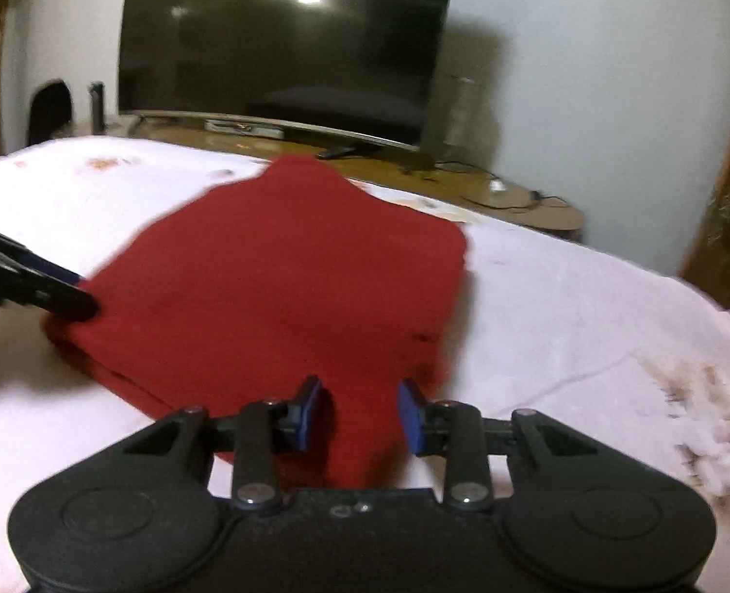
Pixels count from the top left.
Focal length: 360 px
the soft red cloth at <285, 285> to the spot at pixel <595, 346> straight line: 0.24 m.
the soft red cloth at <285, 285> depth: 0.20 m.
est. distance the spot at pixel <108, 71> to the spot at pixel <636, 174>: 2.46 m.
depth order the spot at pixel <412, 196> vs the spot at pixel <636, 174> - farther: The spot at pixel <636, 174>.
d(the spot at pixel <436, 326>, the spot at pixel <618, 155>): 1.17 m.
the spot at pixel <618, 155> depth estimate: 0.90 m.
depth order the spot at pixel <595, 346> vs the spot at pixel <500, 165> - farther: The spot at pixel <500, 165>.
